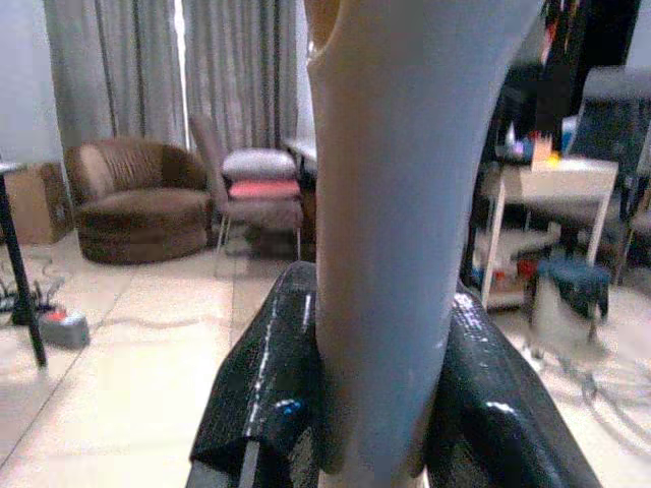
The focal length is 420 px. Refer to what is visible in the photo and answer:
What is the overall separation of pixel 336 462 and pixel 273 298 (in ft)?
0.094

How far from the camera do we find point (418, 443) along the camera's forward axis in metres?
0.065

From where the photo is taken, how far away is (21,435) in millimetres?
1026

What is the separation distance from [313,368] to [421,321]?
0.057 feet

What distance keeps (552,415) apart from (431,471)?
2.2 centimetres

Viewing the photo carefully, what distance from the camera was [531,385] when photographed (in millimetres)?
60

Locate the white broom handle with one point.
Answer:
(398, 224)

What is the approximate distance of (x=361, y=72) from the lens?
0.052m

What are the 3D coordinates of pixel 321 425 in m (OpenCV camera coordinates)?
(-0.001, 0.028, 0.064)

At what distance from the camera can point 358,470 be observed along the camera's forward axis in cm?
6.6

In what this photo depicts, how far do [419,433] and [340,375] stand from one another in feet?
0.053

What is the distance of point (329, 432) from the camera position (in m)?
0.066

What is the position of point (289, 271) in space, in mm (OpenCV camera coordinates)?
(-8, 5, 84)

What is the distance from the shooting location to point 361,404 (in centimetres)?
6.0

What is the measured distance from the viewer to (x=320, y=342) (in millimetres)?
63
